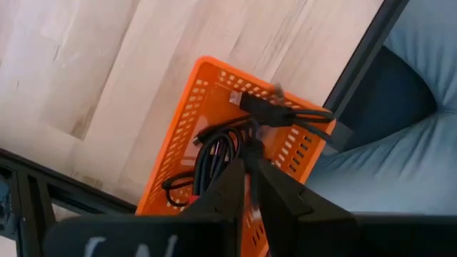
Verify: TCP axis passes within 3cm of the orange basket at x=294, y=146. True or false? false
What forward distance along the gripper's pointing direction separates the fingertips from the orange basket at x=294, y=146? Roughly is fine. around 9cm
